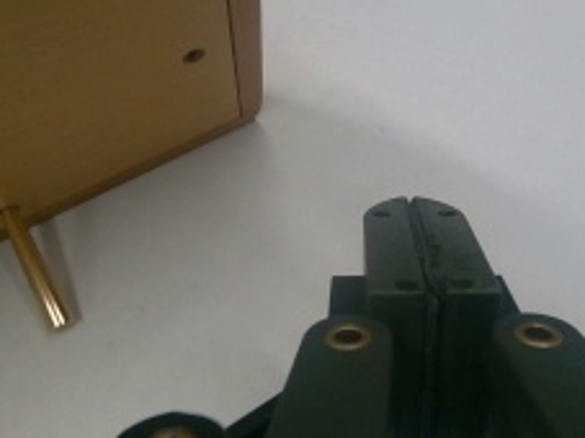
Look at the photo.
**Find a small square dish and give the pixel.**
The camera can't see the small square dish from here.

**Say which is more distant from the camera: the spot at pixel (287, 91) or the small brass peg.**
The spot at pixel (287, 91)

